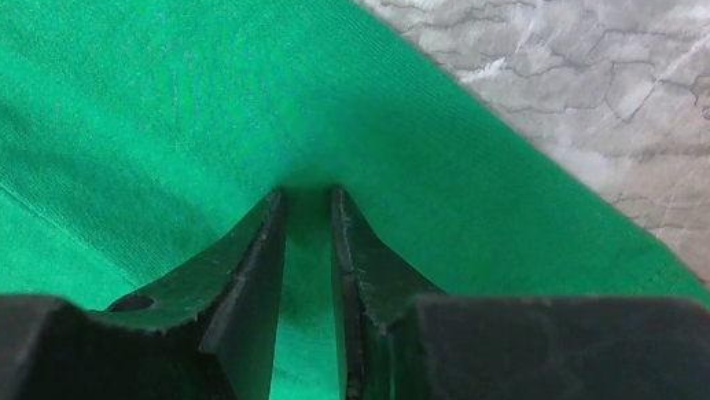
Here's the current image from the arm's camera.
Which way should the end effector shift to line up with the green cloth seen at <105, 63>, left or right? -> left
Tell me how much farther the gripper must advance to line up with the green cloth seen at <105, 63>. Answer in millimeters. -> 18
